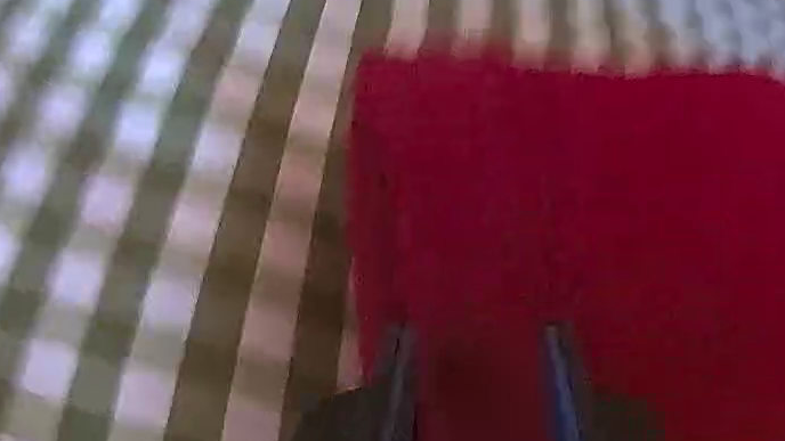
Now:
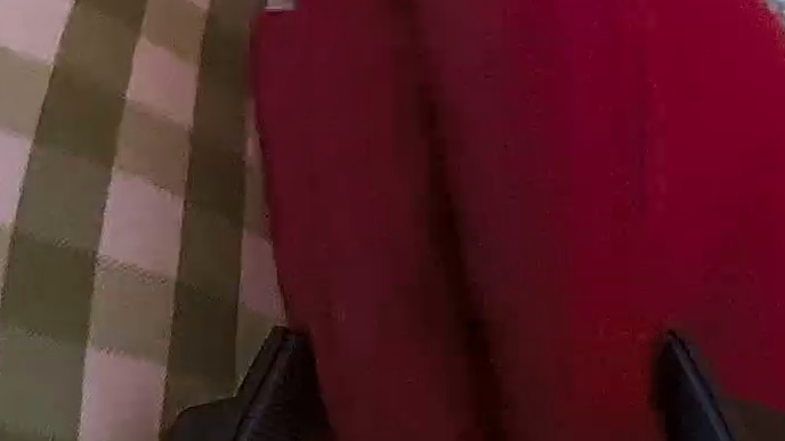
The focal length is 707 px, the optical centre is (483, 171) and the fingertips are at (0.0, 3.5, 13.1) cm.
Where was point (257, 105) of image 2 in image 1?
[355, 257]
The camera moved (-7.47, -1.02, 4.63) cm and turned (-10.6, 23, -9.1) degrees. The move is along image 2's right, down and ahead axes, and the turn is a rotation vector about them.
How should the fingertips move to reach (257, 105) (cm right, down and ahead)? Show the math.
Match in image 1: (355, 257)
Lens distortion: small
Without the rotation = (355, 257) rotated by (10.6, -23, 9.1) degrees = (17, 77)
Parallax in x = 17 − 257 = -240 px
Pixels from centre = 17 − 483 = -466 px
Depth = (focal length × move right − pixels from centre × move ahead) / parallax = (707 × (-7.47) − (-466) × 4.63) / (-240) = (-5281.29 − (-2157.58)) / (-240) = -3123.71 / (-240) = 13.0 cm
Right of the camera ≈ -4.3 cm
Down from the camera ≈ -1.3 cm
From the fingertips = (right, down, depth) − fingertips = (-4.3, -1.3, 13.0) − (0.0, 3.5, 13.1) = (-4.3, -4.8, -0.1) cm
Between the fingers? no
